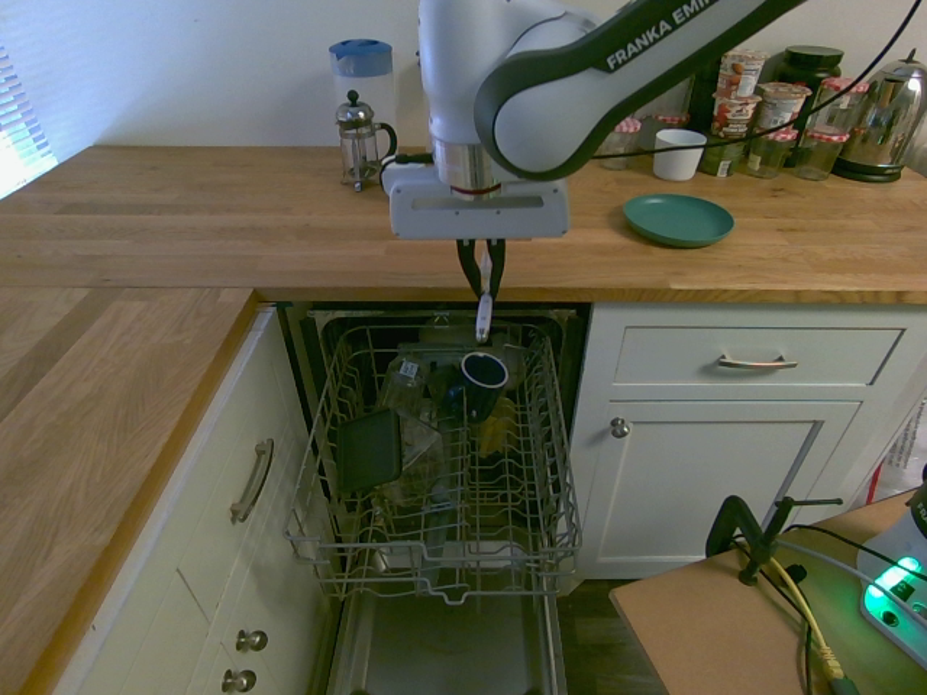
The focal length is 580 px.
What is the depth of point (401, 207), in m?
0.64
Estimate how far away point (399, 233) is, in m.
0.66
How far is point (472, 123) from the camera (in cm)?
53.6
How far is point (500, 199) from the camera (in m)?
0.62
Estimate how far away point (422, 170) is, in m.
0.62
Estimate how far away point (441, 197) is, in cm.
62.3
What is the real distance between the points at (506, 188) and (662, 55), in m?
0.22
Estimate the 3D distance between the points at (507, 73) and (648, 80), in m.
0.10
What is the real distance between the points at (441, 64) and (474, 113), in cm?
5.1
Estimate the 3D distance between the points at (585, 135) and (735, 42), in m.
0.11
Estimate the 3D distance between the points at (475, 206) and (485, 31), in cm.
18.1
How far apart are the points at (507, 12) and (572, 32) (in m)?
0.06
